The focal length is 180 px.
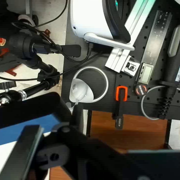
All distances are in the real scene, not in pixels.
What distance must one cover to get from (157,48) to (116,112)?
0.638 ft

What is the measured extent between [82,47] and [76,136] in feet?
1.351

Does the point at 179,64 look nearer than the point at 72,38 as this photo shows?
Yes

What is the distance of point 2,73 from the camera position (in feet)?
4.157

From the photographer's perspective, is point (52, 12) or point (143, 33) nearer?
point (143, 33)

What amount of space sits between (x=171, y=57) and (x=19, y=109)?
1.200 feet

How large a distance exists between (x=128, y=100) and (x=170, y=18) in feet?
0.758

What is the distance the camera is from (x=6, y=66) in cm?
114.8

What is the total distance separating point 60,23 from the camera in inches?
47.71

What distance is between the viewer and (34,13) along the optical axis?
1.221 m

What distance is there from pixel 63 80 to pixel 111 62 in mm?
138

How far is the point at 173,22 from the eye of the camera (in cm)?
44.4

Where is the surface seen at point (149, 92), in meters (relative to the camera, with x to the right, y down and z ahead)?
(0.157, 0.007, 0.470)

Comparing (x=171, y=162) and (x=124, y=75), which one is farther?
(x=124, y=75)

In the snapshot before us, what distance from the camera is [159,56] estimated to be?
46.2 centimetres

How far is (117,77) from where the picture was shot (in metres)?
0.479

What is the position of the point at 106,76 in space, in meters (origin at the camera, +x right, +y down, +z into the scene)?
(0.044, -0.035, 0.484)

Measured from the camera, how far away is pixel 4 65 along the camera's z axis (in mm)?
1142

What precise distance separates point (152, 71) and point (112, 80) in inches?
4.21

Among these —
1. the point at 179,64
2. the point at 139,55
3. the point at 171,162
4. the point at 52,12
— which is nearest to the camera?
the point at 171,162

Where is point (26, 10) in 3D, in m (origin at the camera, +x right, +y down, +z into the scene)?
(-0.387, -0.494, 1.167)

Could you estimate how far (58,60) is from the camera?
3.996ft

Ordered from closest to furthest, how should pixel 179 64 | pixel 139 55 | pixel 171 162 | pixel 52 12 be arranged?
pixel 171 162
pixel 179 64
pixel 139 55
pixel 52 12
